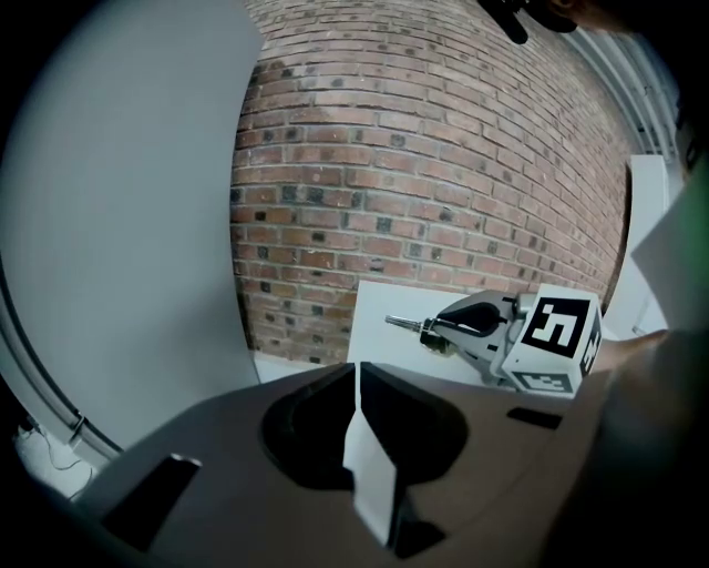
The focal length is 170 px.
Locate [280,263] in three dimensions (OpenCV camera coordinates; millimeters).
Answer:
(-203, -55, 448)

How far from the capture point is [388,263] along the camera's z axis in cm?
44.8

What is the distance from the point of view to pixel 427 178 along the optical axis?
0.35m

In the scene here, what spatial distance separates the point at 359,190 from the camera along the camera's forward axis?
0.38m

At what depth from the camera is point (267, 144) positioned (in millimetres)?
326

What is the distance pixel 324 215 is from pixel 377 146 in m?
0.21

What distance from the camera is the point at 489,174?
34.0 centimetres

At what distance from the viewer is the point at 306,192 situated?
37.7 centimetres

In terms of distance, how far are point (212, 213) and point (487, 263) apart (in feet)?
2.53

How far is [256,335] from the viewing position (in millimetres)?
552

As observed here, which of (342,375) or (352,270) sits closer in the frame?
(342,375)

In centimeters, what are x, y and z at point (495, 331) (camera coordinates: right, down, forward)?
(14.6, 4.9, 13.6)

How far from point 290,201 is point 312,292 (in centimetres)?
25.7

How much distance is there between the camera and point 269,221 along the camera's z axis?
1.326 ft

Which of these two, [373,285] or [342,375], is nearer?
[342,375]

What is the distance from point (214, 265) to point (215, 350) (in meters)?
0.22
